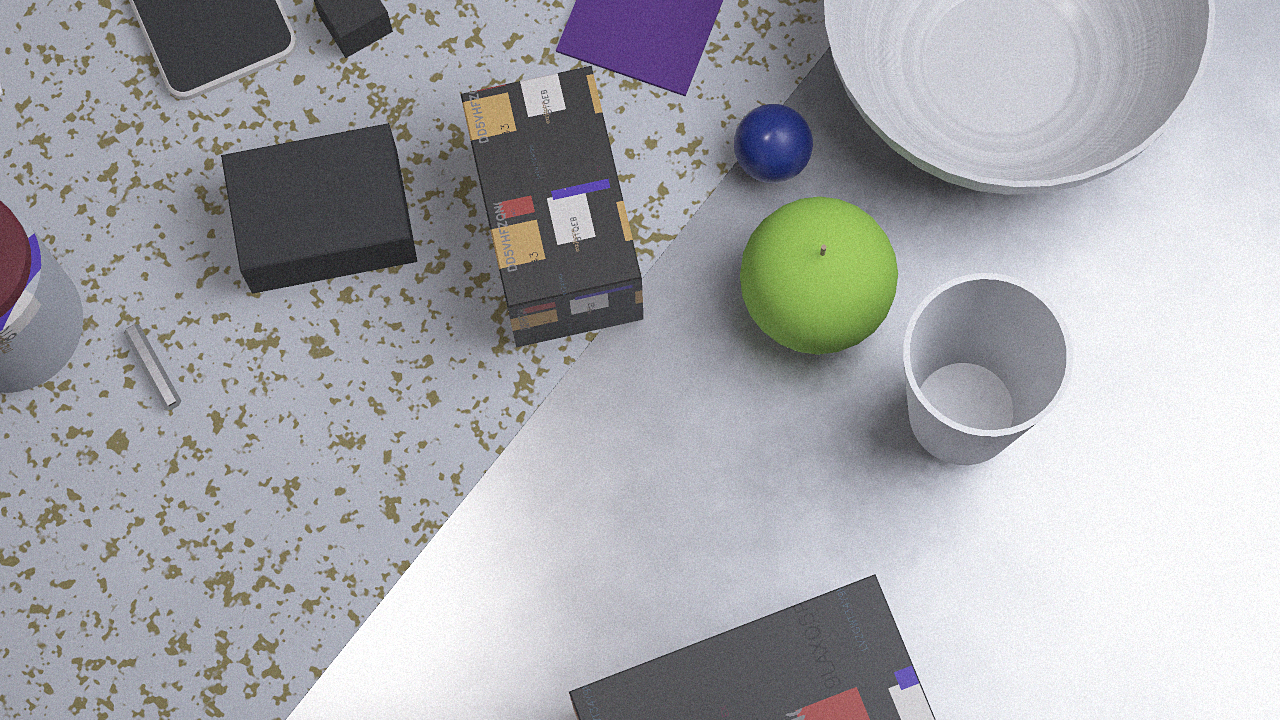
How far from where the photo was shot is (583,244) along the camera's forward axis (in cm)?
126.8

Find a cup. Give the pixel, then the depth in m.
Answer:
[983, 365], 1.320 m

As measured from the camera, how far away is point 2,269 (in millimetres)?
1221

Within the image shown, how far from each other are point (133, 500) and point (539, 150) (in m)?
0.270

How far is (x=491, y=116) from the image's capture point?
128.7cm

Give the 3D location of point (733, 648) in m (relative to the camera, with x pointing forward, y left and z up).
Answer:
(1.227, -0.044, -0.135)

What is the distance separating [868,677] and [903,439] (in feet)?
0.477

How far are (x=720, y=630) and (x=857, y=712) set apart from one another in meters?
0.100

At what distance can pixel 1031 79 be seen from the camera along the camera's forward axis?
1.363 meters

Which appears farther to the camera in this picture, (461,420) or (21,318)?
(461,420)

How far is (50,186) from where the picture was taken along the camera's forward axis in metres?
1.357

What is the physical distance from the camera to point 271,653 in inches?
50.77

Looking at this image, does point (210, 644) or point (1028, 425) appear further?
point (210, 644)

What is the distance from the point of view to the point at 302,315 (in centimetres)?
133.6

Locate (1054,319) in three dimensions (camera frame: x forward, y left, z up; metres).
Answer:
(1.221, -0.193, 0.019)

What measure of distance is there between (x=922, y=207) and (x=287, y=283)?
32.8 centimetres

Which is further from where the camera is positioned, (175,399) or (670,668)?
(175,399)

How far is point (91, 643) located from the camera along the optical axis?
1292 mm
